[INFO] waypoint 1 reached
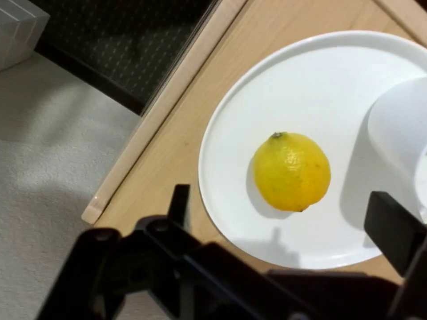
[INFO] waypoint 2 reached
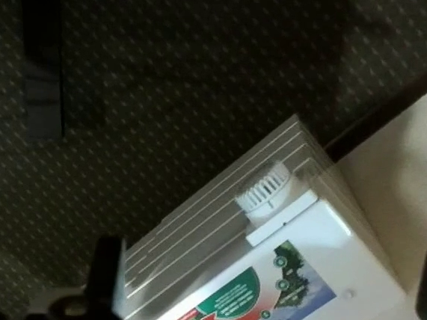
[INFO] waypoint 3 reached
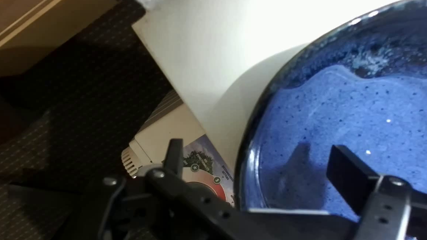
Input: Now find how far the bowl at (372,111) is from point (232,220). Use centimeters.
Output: About 13.9 centimeters.
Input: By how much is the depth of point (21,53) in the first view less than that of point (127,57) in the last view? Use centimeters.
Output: 14.2 centimeters.
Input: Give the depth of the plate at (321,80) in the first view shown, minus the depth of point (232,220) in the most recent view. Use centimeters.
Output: 21.1 centimeters.
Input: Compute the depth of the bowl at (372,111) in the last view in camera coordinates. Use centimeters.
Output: About 17.5 centimeters.
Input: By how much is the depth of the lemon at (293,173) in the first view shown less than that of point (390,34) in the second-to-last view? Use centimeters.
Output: 81.5 centimeters.
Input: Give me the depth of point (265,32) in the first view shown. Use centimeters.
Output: About 28.2 centimeters.
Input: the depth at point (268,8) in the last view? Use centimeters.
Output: About 17.7 centimeters.
